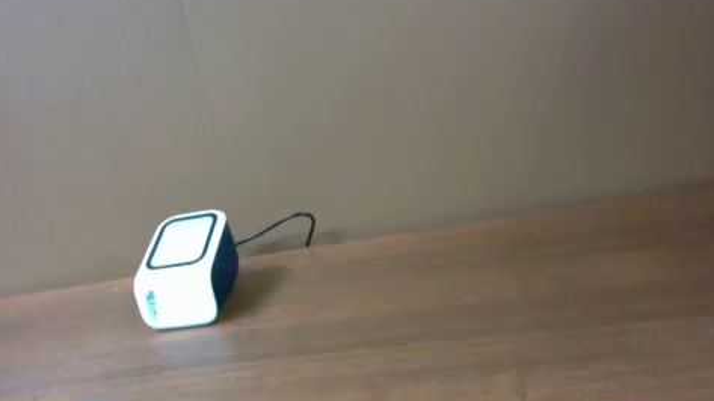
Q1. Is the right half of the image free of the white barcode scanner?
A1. Yes.

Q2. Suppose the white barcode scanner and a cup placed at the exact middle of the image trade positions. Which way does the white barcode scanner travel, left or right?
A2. Right.

